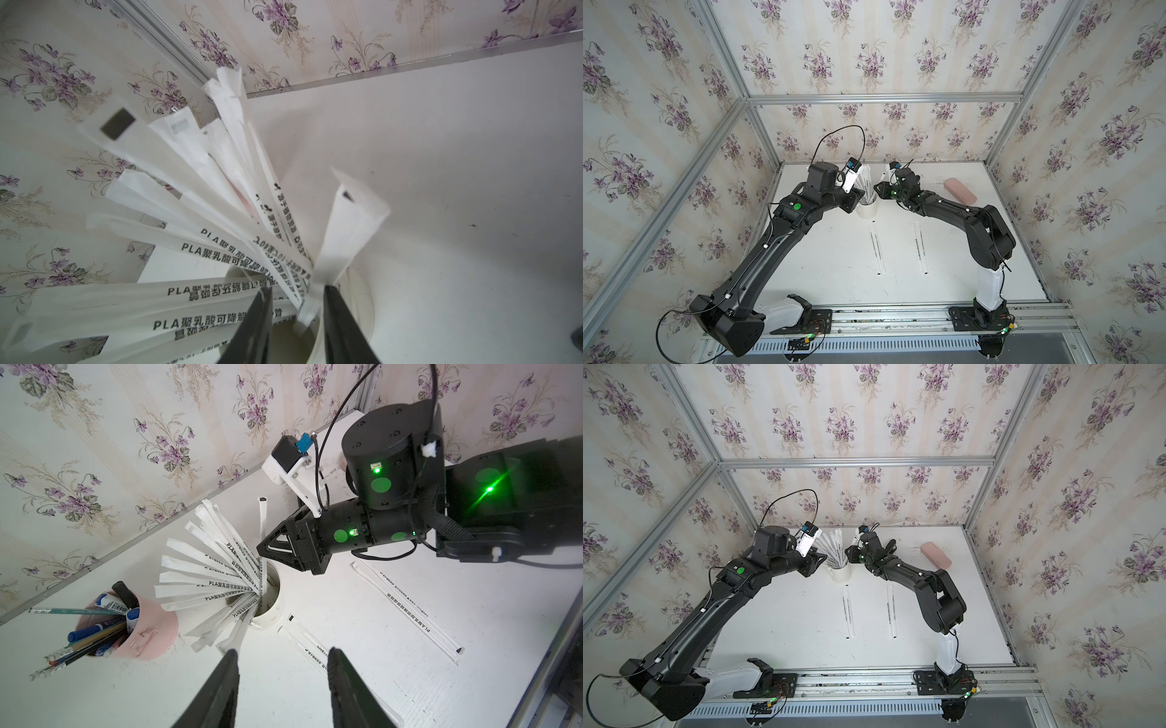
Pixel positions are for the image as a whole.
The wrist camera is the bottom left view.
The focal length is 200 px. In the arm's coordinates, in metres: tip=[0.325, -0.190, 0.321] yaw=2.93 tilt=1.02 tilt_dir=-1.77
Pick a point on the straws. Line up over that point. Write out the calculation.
Straws: at (204, 578)
Where the gripper would land: (293, 672)
Gap right in the picture ≈ -0.126 m
Gap up in the picture ≈ 0.109 m
Picture right, in the arm's axes = (cos(yaw), sin(yaw)) = (cos(2.93), sin(2.93)) = (-0.978, 0.210)
Picture up, in the arm's axes = (-sin(yaw), cos(yaw)) = (-0.210, -0.978)
Move = gap right * picture right + gap up * picture up = -0.126 * (-0.978, 0.210) + 0.109 * (-0.210, -0.978) = (0.100, -0.133) m
Target = tip + move = (0.325, -0.190) + (0.100, -0.133) = (0.425, -0.323) m
Length of the move = sqrt(0.100^2 + (-0.133)^2) = 0.166 m
Lined up before the move (within 0.02 m)? 0.166 >= 0.02, so no
